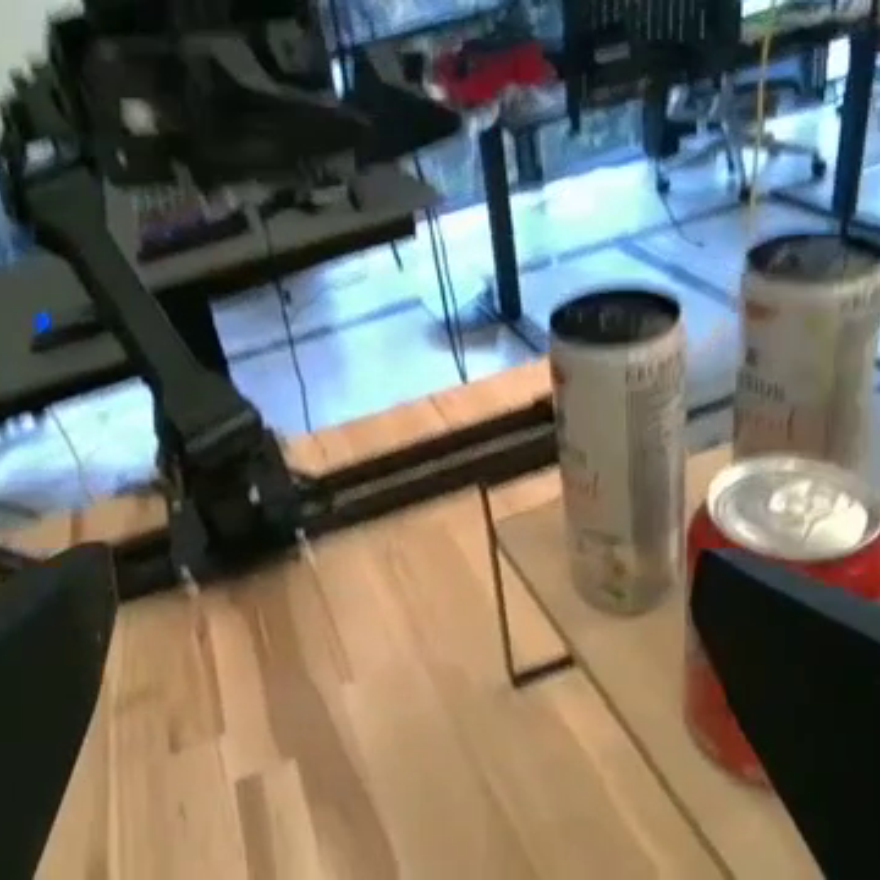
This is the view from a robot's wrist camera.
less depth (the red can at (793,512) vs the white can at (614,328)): The red can
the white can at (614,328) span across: 51 millimeters
